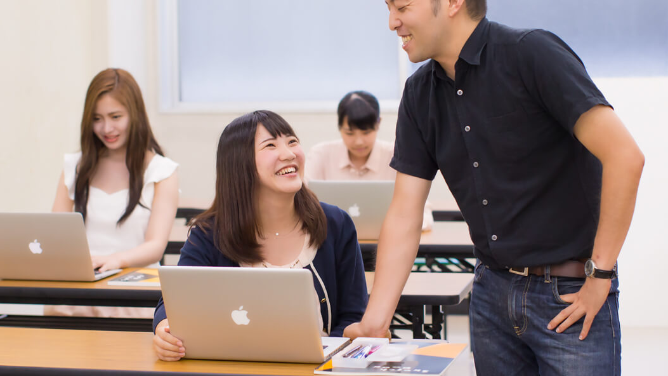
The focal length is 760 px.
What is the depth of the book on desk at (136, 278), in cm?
238.7
